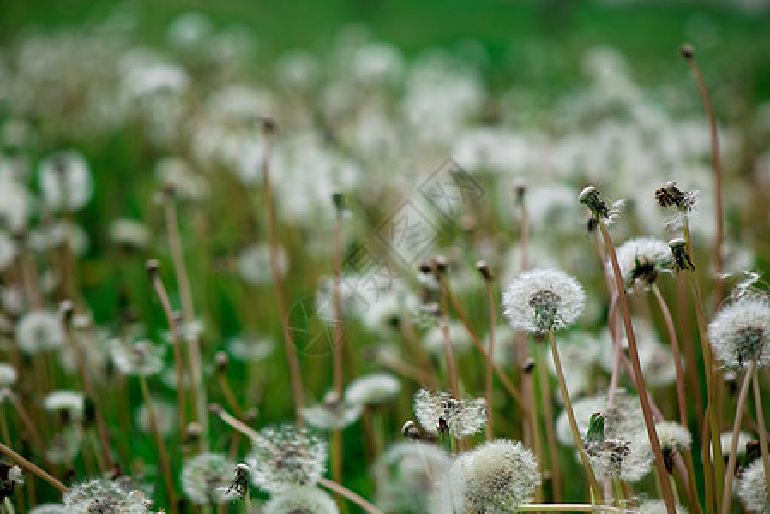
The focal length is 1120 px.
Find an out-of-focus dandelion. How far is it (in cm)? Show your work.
Position in the image: (206, 478)
Edges: (192, 502), (220, 454)
Size in pixels = √((220 - 192)² + (502 - 454)²) = 56 px
Physical size ≈ 3.5 cm
Distance = focal length × physical size / size in pixels = 1120 × 3.5 / 56 = 70.0 cm
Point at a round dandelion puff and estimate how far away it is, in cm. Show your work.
Position in the image: (542, 300)
Edges: (503, 305), (583, 297)
Size in pixels = √((583 - 503)² + (305 - 297)²) = 80 px
Physical size ≈ 4.6 cm
Distance = focal length × physical size / size in pixels = 1120 × 4.6 / 80 = 64.4 cm
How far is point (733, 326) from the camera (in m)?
0.616
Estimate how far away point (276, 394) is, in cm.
101.7
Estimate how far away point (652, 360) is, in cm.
87.0
